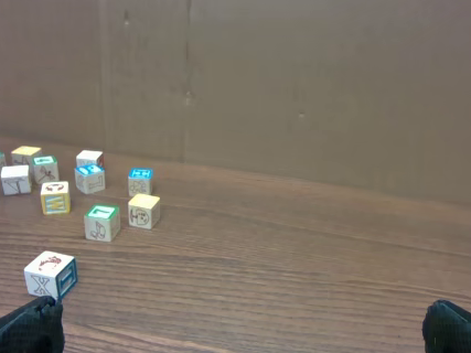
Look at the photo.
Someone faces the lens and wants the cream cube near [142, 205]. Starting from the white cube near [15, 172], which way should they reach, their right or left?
left
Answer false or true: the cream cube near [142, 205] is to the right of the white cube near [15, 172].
true
